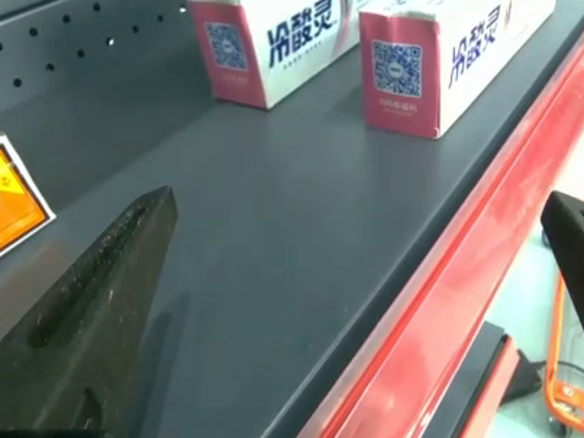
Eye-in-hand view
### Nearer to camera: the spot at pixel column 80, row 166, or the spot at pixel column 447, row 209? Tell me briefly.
The nearer one is the spot at pixel column 447, row 209.

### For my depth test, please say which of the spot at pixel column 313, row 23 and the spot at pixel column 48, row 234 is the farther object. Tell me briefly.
That would be the spot at pixel column 313, row 23.

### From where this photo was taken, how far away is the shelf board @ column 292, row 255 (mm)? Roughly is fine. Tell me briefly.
The depth is 188 mm.

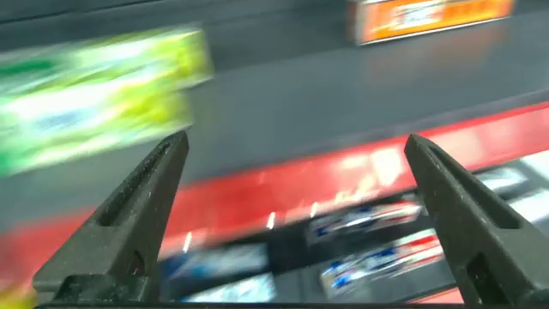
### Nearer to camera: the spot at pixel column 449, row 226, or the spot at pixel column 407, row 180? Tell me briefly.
The nearer one is the spot at pixel column 449, row 226.

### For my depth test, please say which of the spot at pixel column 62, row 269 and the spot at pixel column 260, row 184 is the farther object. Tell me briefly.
That would be the spot at pixel column 260, row 184.

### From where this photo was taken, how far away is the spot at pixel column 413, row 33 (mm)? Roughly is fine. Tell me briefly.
The depth is 315 mm.

